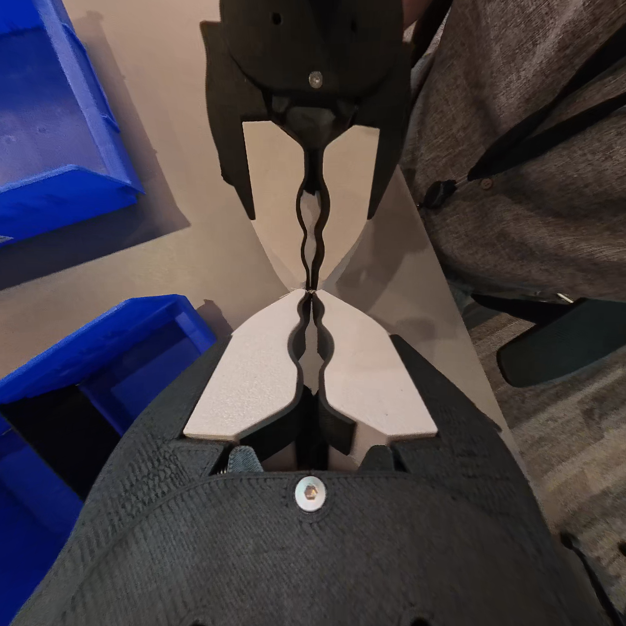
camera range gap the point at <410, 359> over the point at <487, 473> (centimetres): 3
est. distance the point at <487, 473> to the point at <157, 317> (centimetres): 27
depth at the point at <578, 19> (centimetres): 16
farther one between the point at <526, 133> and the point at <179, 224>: point at <179, 224>
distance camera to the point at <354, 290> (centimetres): 32
